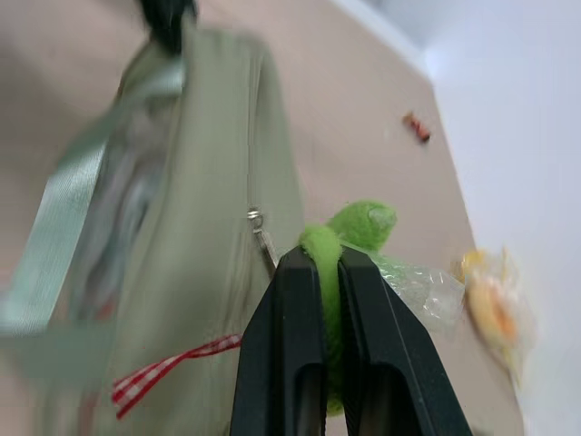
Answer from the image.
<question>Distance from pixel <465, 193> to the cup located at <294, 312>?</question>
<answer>I don't see any cup in this image.</answer>
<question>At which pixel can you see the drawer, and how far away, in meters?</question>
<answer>I can't see the drawer here.</answer>
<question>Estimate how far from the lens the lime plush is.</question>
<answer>around 0.107 meters</answer>
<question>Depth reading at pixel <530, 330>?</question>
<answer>around 0.468 meters</answer>
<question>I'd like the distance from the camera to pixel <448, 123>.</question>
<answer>around 0.695 meters</answer>
